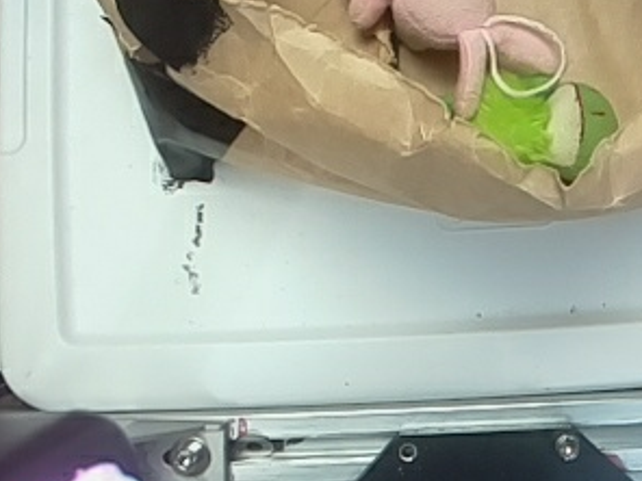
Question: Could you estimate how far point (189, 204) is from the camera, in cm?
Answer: approx. 29.7 cm

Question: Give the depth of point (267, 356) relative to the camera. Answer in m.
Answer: approx. 0.290 m

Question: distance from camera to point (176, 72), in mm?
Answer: approx. 186 mm

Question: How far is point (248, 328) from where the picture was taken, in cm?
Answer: approx. 29.1 cm

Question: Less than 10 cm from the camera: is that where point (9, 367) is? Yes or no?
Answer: no

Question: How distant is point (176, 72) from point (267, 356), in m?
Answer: approx. 0.137 m

